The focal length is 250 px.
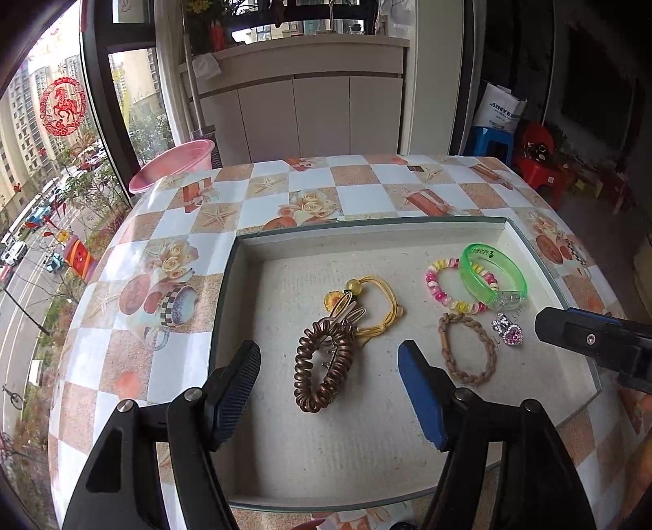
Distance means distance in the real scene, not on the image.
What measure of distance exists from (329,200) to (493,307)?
0.224m

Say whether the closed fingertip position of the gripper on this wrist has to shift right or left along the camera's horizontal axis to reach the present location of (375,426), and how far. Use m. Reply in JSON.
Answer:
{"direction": "right", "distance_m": 0.030}

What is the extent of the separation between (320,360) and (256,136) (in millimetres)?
1387

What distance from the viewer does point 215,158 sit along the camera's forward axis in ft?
3.577

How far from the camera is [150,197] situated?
33.5cm

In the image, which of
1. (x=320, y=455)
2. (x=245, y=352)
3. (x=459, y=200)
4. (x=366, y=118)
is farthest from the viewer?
(x=366, y=118)

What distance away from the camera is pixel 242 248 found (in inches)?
8.72

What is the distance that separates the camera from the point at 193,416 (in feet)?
0.204

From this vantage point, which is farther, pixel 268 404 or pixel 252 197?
pixel 252 197

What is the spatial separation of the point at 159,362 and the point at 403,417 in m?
0.195

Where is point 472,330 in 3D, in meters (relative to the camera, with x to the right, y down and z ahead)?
(0.116, 0.042, 0.178)

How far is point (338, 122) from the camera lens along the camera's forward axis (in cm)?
118.8

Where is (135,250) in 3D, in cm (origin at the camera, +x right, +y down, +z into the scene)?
(-24.8, -3.7, 25.2)

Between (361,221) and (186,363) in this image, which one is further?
(361,221)

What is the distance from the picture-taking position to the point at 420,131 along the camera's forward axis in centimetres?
112.2

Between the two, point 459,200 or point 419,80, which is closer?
point 459,200

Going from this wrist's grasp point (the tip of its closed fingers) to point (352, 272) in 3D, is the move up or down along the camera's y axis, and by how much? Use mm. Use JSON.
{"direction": "up", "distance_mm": 41}

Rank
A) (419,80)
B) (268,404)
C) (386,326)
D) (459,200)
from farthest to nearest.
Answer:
(419,80) > (459,200) > (386,326) > (268,404)

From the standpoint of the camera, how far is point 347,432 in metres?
0.140

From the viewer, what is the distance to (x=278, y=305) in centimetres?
20.6

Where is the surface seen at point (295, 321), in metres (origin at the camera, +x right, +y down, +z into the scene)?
(-0.026, 0.034, 0.196)

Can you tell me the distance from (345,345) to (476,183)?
348mm

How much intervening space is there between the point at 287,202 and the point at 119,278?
0.235 meters

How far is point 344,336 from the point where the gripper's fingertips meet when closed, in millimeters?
36

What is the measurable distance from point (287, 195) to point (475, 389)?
0.304 metres

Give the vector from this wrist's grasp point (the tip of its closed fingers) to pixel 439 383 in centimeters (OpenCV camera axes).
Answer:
(4.1, 0.3, -5.0)

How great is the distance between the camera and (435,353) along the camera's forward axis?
0.170m
